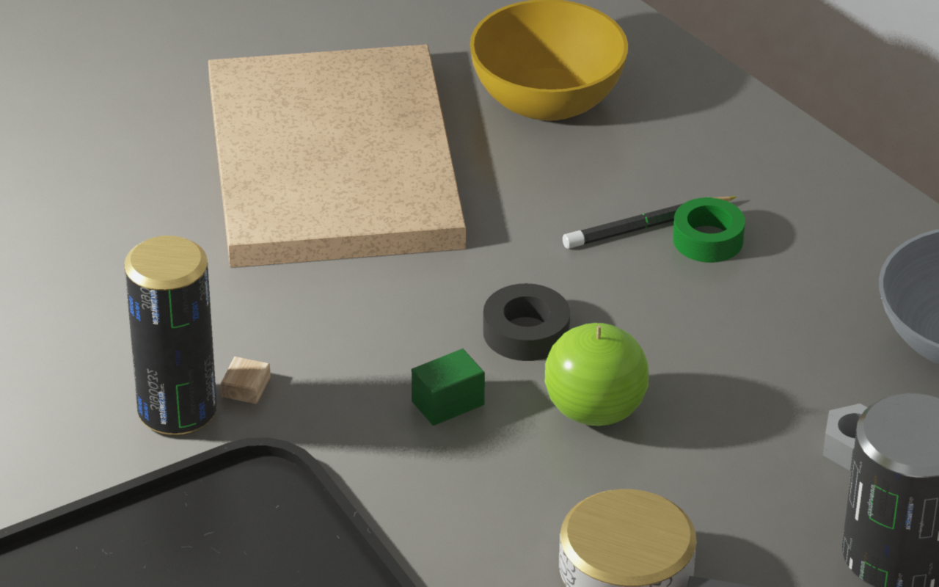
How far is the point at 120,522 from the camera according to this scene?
1.927 metres

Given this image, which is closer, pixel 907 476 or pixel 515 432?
pixel 907 476

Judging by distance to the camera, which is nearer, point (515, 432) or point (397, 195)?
point (515, 432)

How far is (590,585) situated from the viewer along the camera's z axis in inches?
73.22

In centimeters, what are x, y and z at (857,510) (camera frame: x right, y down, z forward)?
(24.1, 13.4, 186.4)

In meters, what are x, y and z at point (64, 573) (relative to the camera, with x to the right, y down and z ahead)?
(-0.254, 0.176, 1.893)

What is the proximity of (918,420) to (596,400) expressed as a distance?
22.6cm

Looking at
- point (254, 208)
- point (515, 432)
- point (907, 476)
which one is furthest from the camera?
point (254, 208)

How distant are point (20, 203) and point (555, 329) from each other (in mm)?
415

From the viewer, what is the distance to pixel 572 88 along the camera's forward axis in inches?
86.85

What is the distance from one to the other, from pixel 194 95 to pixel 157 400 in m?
0.379

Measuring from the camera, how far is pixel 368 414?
6.597 feet

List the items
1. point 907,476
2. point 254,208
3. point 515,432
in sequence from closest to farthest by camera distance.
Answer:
point 907,476 → point 515,432 → point 254,208

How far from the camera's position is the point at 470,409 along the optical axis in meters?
2.013

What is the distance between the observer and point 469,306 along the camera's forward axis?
2.096m

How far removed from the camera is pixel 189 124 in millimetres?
2252

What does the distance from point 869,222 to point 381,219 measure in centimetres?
35.2

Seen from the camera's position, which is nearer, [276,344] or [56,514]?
[56,514]

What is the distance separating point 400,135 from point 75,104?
0.255 meters

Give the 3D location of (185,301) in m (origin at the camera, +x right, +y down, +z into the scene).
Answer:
(-0.181, 0.005, 1.919)

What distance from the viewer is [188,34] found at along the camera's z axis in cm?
234.0

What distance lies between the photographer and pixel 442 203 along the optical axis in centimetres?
214.8

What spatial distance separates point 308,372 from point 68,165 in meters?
0.292
